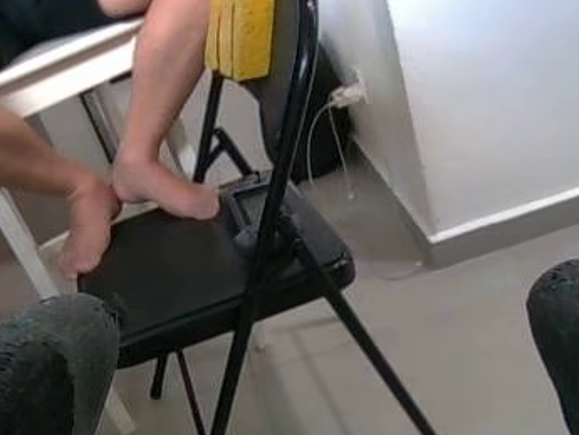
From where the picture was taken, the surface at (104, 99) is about 127 centimeters away.
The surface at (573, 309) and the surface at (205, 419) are 117 centimeters apart.
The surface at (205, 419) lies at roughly 120 centimeters from the camera.
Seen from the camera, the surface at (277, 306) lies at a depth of 85 centimeters.
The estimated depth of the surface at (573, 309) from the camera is 9 centimeters.
